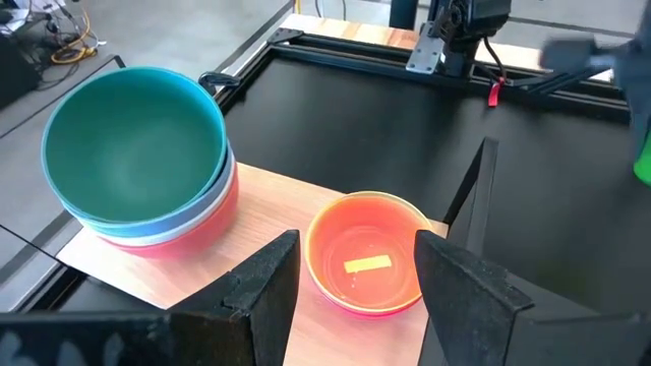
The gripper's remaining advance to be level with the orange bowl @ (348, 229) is 20.9cm.
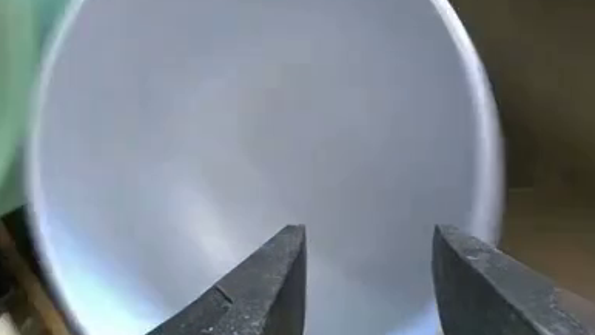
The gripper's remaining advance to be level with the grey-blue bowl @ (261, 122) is 10.1cm.
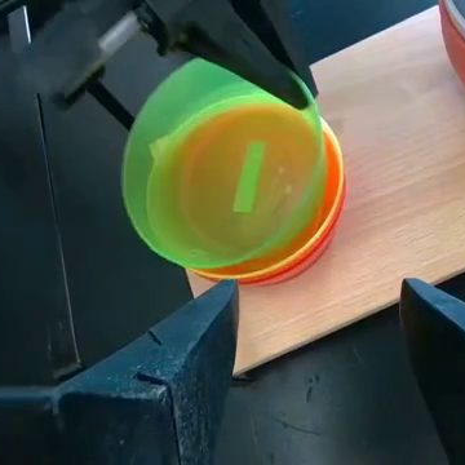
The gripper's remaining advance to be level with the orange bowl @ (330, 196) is 13.1cm.
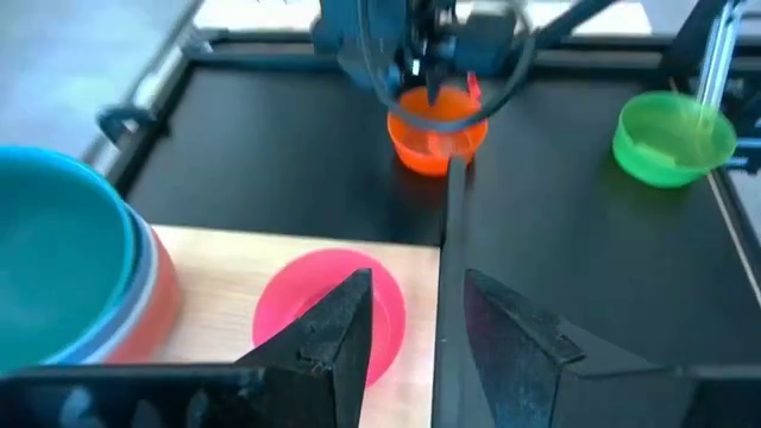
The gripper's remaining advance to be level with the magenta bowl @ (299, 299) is 18.0cm.
